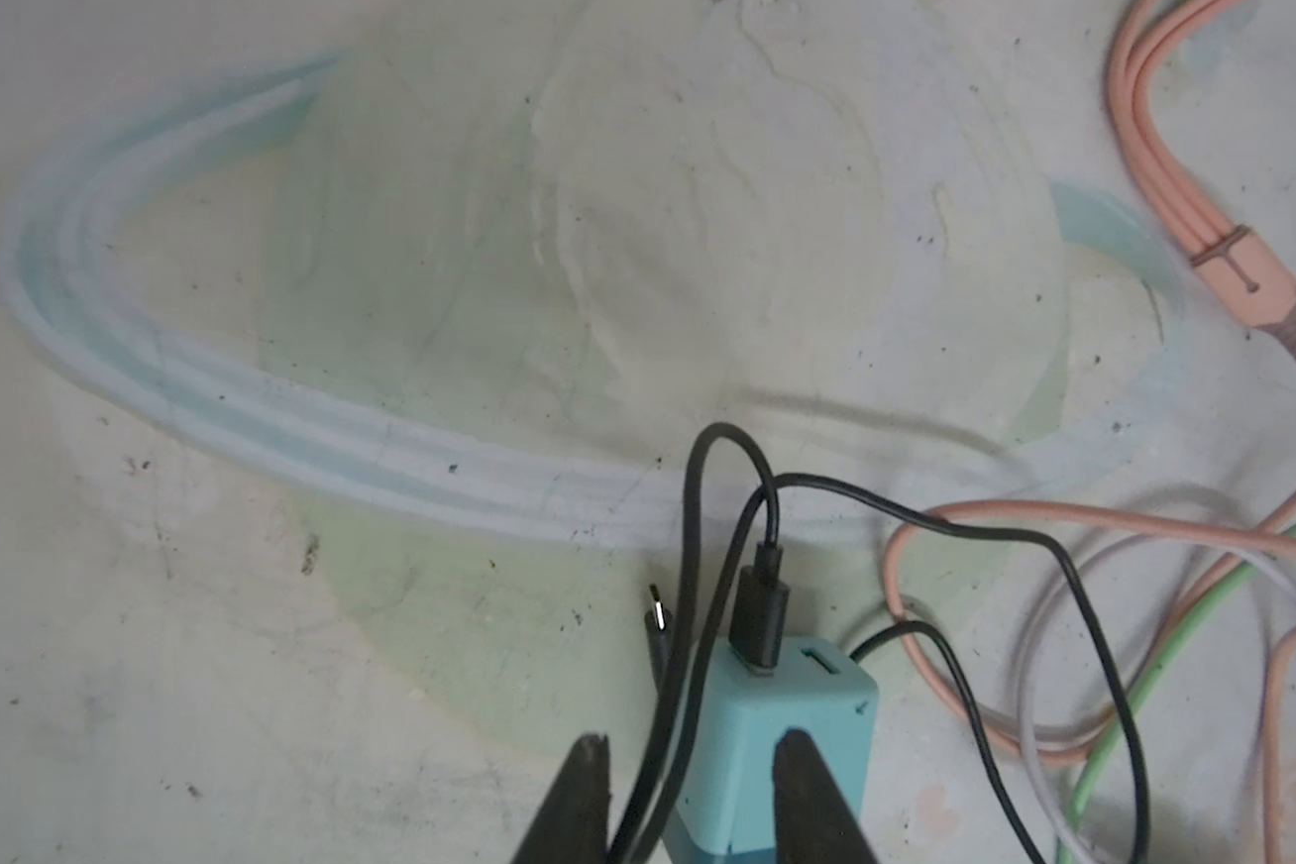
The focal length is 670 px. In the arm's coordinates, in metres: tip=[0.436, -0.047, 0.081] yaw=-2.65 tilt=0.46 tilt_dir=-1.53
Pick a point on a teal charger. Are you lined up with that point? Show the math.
Teal charger: pixel (757, 707)
Spot straight below the gripper: (682, 761)
Error right in the image: about 0.023 m
Error up in the image: about -0.011 m (measured parallel to the ground, though from here the point appears above the landing spot)
Image right, in the arm's axes = (cos(yaw), sin(yaw)) = (cos(-2.65), sin(-2.65)) = (-0.882, -0.472)
Image up, in the arm's axes = (-sin(yaw), cos(yaw)) = (0.472, -0.882)
Move = error right * image right + error up * image up = 0.023 * (-0.882, -0.472) + (-0.011) * (0.472, -0.882) = (-0.025, -0.001) m
Goal = tip + move = (0.436, -0.047) + (-0.025, -0.001) = (0.411, -0.048) m
Length of the move = sqrt((-0.025)^2 + (-0.001)^2) = 0.025 m
Lined up (within 0.02 m)? 0.025 >= 0.02, so no
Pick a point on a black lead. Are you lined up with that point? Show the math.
Black lead: pixel (762, 614)
Spot straight below the gripper: (682, 761)
Error right in the image: about 0.026 m
Error up in the image: about 0.003 m
Image right, in the arm's axes = (cos(yaw), sin(yaw)) = (cos(-2.65), sin(-2.65)) = (-0.882, -0.472)
Image up, in the arm's axes = (-sin(yaw), cos(yaw)) = (0.472, -0.882)
Move = error right * image right + error up * image up = 0.026 * (-0.882, -0.472) + 0.003 * (0.472, -0.882) = (-0.022, -0.015) m
Goal = tip + move = (0.436, -0.047) + (-0.022, -0.015) = (0.414, -0.062) m
Length of the move = sqrt((-0.022)^2 + (-0.015)^2) = 0.027 m
Lined up (within 0.02 m)? 0.027 >= 0.02, so no
